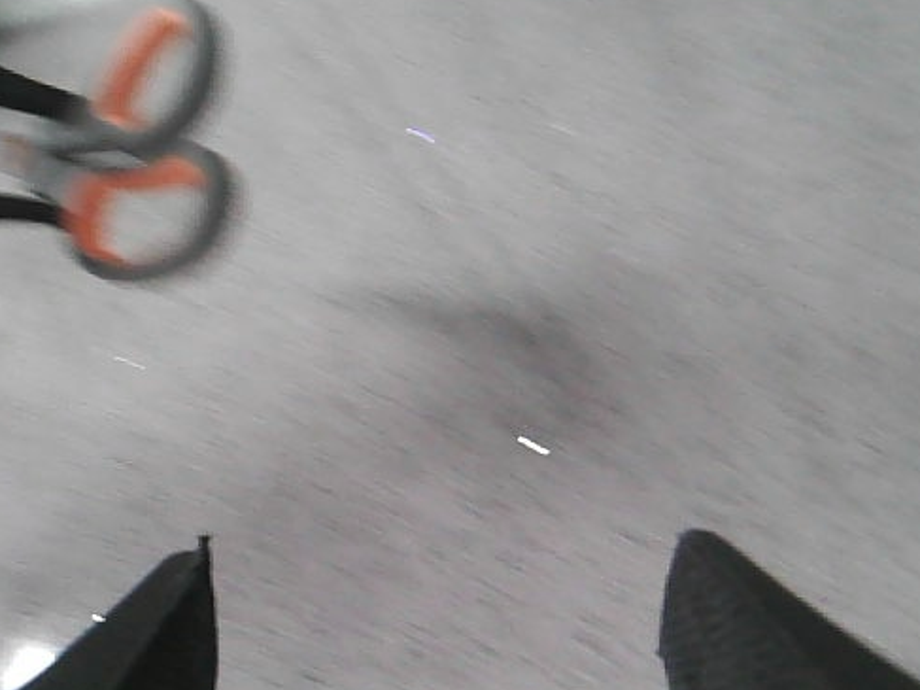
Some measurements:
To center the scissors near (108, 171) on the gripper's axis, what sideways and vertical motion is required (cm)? It's 9.4 centimeters left and 2.8 centimeters up.
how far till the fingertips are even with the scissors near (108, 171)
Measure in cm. Approx. 17.2 centimeters.
